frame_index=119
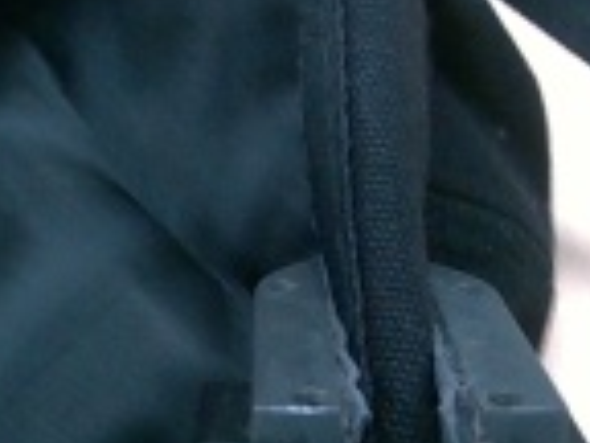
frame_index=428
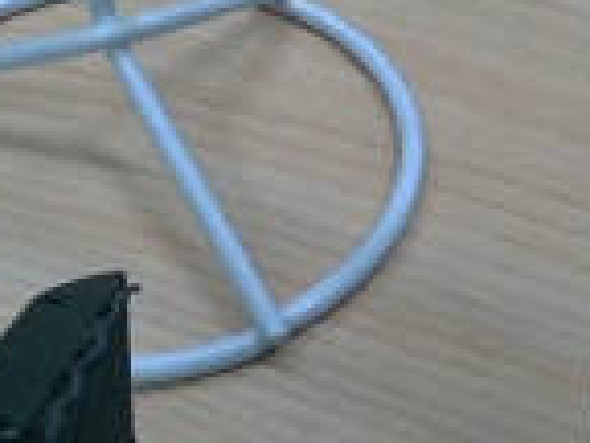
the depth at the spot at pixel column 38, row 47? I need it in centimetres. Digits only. 19.3
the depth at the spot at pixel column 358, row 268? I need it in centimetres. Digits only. 17.8
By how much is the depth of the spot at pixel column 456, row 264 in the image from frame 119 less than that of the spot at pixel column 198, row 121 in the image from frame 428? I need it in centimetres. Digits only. 9.3
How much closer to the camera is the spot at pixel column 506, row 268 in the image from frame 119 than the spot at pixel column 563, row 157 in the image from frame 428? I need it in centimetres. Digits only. 8.0
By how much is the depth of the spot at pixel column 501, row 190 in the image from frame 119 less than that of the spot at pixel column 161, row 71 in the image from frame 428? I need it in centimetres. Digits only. 9.7
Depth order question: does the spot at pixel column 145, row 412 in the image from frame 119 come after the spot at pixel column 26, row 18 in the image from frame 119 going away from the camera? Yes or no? no
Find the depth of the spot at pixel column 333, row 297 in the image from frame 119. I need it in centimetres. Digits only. 9.6
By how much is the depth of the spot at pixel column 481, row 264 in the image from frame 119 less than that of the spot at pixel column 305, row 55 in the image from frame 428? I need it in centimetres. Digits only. 10.8
